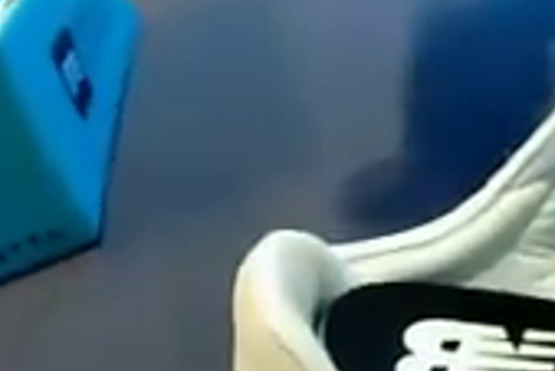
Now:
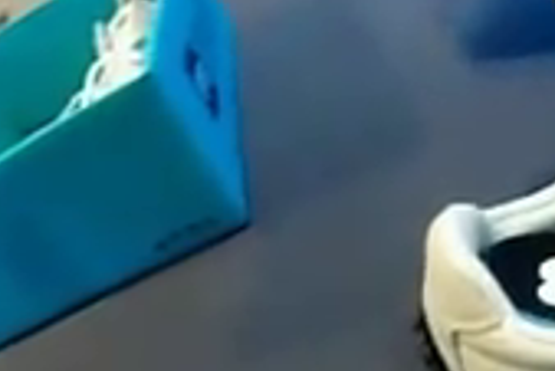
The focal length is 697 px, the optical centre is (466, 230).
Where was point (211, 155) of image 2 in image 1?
[63, 155]
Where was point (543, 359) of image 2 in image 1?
out of view
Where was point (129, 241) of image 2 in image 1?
out of view
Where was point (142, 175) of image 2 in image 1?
out of view
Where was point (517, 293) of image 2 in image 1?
out of view
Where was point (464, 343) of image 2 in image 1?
out of view
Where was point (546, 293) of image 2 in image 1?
out of view
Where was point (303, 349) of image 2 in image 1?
out of view
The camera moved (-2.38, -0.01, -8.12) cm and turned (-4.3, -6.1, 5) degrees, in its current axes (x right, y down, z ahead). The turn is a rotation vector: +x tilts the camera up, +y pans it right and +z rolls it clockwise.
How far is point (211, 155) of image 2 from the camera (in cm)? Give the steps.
Same point in image 1: (63, 155)
Lens distortion: too large to triangulate
Estimated depth ≈ 45.0 cm
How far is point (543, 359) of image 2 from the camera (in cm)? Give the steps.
Same point in image 1: out of view, so can't triangulate
Estimated depth ≈ 24.5 cm
